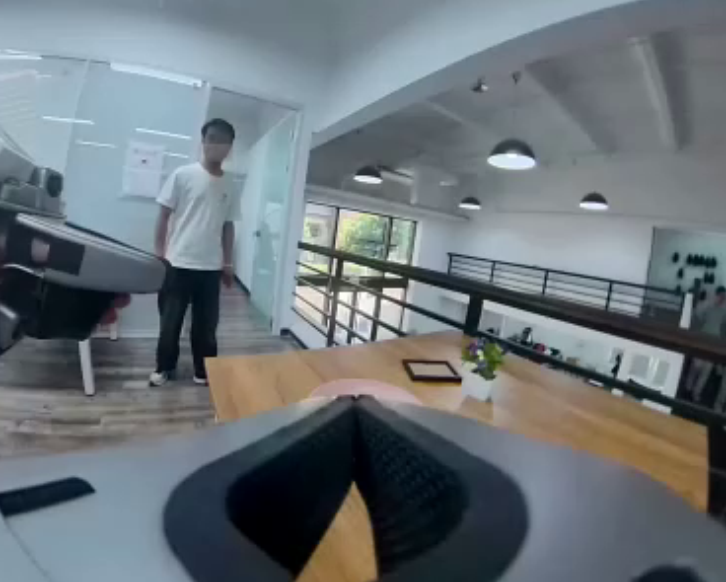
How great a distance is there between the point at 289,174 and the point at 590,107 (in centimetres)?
422.6

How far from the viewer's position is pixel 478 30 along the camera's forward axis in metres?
1.12

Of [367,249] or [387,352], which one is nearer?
[387,352]

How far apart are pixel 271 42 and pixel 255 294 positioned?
286.4cm

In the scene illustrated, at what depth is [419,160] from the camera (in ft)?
18.57

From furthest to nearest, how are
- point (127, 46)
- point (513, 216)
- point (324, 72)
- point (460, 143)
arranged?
point (513, 216) > point (460, 143) > point (324, 72) > point (127, 46)

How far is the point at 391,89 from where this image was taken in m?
1.71

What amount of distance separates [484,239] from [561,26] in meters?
6.27

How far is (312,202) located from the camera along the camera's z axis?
211.16 inches

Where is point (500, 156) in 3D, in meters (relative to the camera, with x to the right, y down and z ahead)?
(1.390, -1.321, 2.649)

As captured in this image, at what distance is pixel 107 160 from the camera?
1.83m

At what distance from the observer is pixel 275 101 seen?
2.38 metres

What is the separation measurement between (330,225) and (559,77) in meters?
4.61

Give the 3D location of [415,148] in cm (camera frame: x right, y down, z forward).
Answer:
(107.3, -284.8, 552.8)

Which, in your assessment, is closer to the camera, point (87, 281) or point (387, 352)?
point (87, 281)

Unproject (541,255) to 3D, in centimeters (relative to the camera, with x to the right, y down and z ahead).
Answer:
(376.7, -68.5, 572.1)

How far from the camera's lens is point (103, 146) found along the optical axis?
177.4 centimetres

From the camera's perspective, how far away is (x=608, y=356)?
4.32 metres

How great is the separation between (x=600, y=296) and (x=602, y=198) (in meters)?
1.96

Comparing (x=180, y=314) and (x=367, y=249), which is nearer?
(x=180, y=314)

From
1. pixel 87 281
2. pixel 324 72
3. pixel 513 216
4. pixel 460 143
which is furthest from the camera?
pixel 513 216

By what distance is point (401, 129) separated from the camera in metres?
4.84

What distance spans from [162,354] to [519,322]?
589.2 cm
